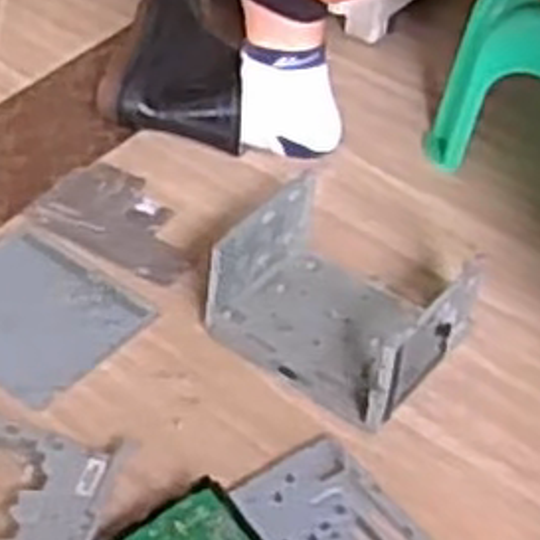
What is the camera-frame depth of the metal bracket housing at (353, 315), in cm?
107.9
